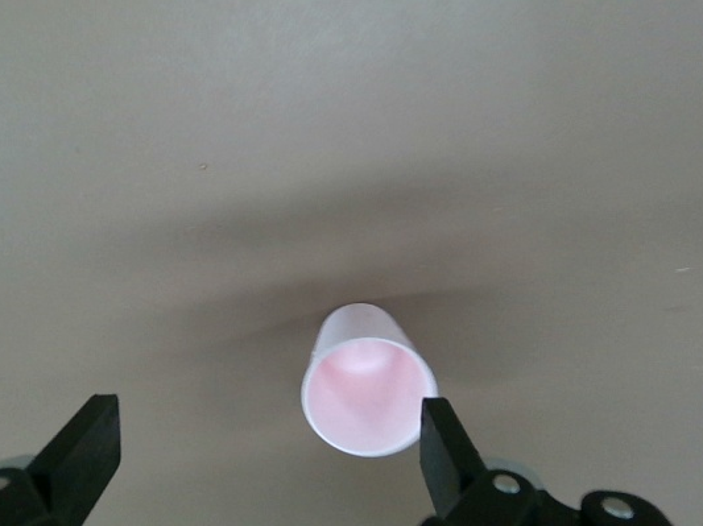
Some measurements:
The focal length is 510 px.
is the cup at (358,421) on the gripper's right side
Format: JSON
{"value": true}
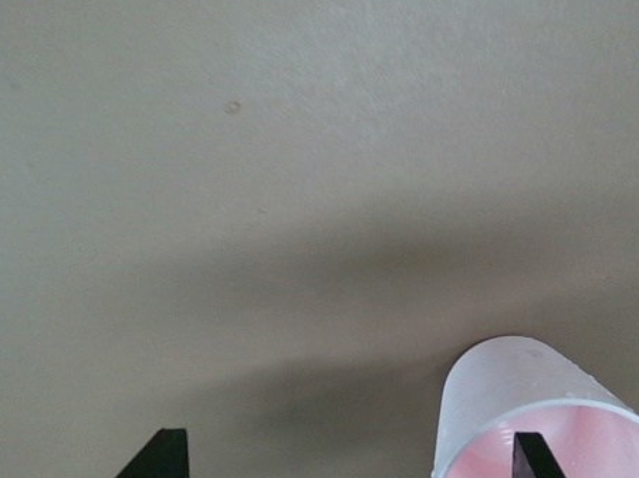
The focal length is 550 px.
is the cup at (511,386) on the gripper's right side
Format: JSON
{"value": true}
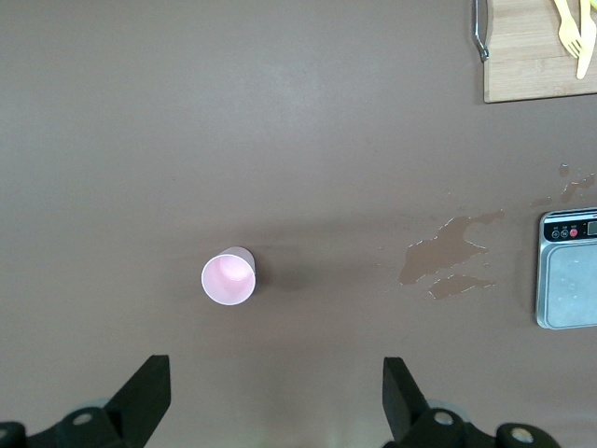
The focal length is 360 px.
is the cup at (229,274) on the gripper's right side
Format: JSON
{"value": false}
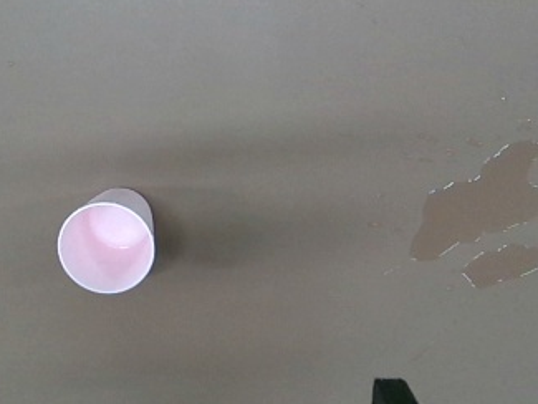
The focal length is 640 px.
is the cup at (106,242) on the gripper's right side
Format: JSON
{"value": false}
